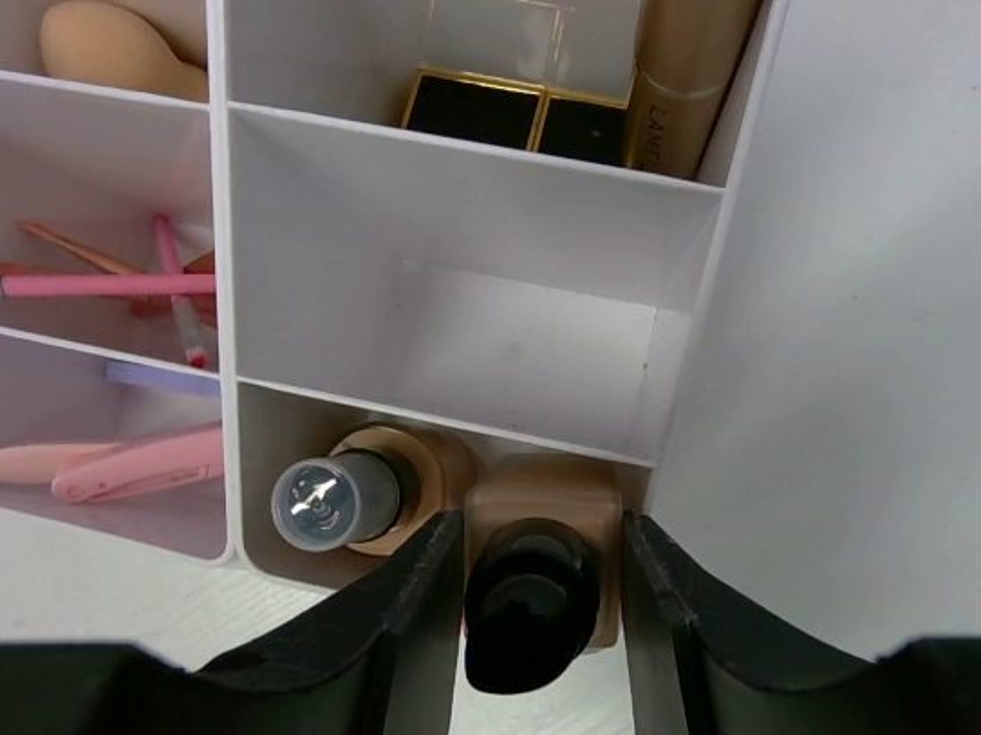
How far is it from the black cap at (535, 605) over to the tan tube at (689, 83), in centimetres? Tell me briefly. roughly 10.3 centimetres
quick check: the white four-compartment tray or the black cap at (535, 605) closer to cam? Answer in a sentence. It looks like the black cap is nearer.
How wide is the grey cap at (340, 501) from the gripper's point of view, in centimetres? Tell me briefly. 1.8 centimetres
Distance, the white four-compartment tray at (476, 199) to the beige sponge at (112, 38), in centimetres? Tell me briefly. Around 11.9 centimetres.
